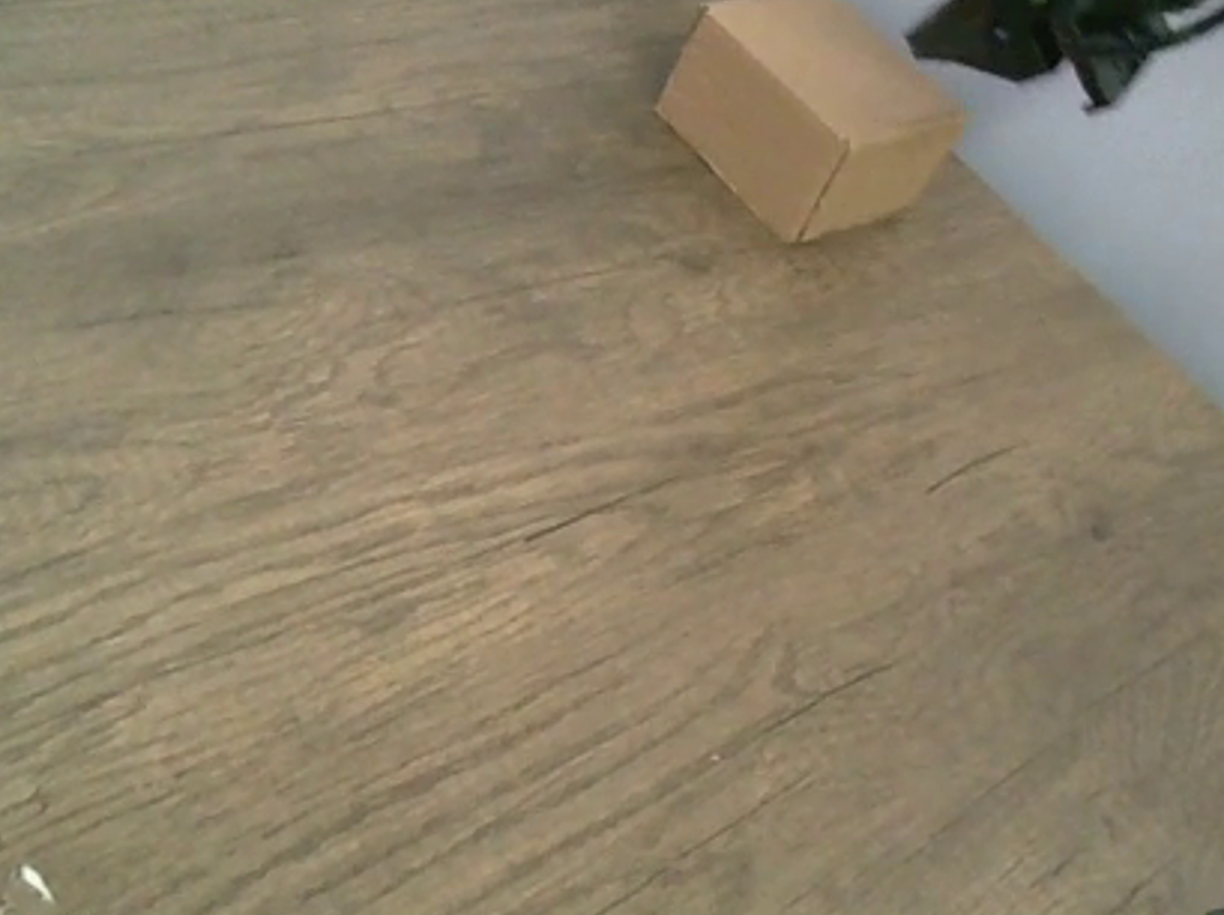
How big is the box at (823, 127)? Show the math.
Actual span ≈ 14.2 cm
Opposite edges: (705, 9), (902, 206)
Span in pixels = √((902 − 705)² + (206 − 9)²) = 279 px
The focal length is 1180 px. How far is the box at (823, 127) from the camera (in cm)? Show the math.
Depth = focal length × actual span ÷ span in pixels = 1180 × 14.2 ÷ 279 = 60.1 cm
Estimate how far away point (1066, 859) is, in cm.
41.8
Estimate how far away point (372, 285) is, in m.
0.468
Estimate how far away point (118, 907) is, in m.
0.300
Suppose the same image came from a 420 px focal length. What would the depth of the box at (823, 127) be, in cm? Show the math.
Depth = focal length × actual span ÷ span in pixels = 420 × 14.2 ÷ 279 = 21.4 cm
